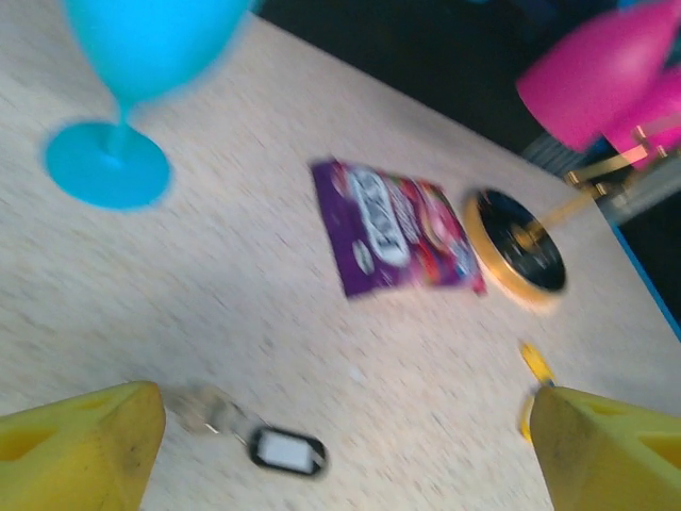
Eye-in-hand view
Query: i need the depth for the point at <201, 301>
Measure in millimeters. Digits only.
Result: 251
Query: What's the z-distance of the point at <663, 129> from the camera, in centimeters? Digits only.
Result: 43.6
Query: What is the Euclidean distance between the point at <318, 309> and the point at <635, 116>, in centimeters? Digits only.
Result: 41.6
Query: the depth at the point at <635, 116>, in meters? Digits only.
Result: 0.447
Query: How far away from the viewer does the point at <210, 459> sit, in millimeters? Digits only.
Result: 207
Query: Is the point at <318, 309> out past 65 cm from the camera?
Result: nope
